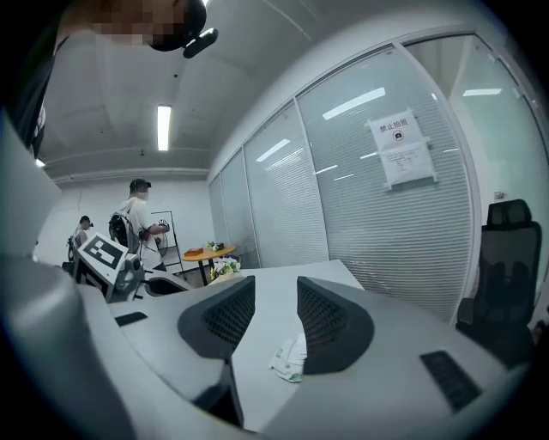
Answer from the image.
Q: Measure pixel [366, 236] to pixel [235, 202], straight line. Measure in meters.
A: 2.178 meters or so.
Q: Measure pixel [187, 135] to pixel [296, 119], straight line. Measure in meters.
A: 3.483 meters or so.
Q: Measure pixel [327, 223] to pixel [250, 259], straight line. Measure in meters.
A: 1.579 meters or so.
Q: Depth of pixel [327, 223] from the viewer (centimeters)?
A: The depth is 108.6 centimeters.
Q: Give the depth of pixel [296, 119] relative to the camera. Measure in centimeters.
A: It's 117.2 centimeters away.
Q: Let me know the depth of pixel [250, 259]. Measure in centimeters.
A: I'd say 219.9 centimeters.
